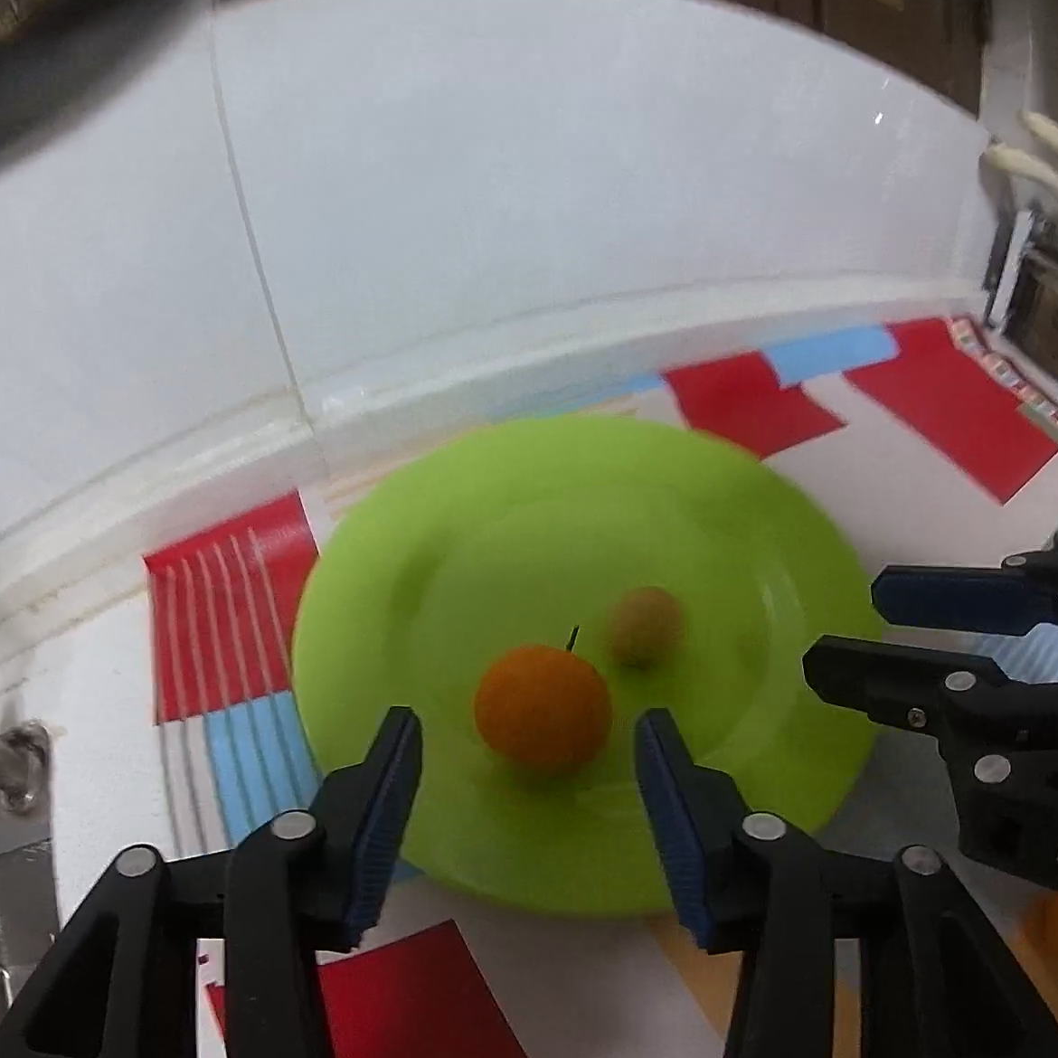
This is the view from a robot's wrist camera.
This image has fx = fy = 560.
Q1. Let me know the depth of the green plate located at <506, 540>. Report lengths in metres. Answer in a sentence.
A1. The estimated depth of the green plate located at <506, 540> from the camera is 0.230 metres.

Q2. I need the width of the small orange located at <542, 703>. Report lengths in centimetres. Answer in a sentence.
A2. The span of the small orange located at <542, 703> from edge to edge is 3.9 centimetres.

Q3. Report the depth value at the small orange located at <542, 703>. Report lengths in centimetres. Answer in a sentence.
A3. The small orange located at <542, 703> lies at roughly 14.4 centimetres from the camera.

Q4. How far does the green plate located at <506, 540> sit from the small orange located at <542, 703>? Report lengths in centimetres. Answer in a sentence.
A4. The estimated distance from the green plate located at <506, 540> to the small orange located at <542, 703> is 9.9 centimetres.

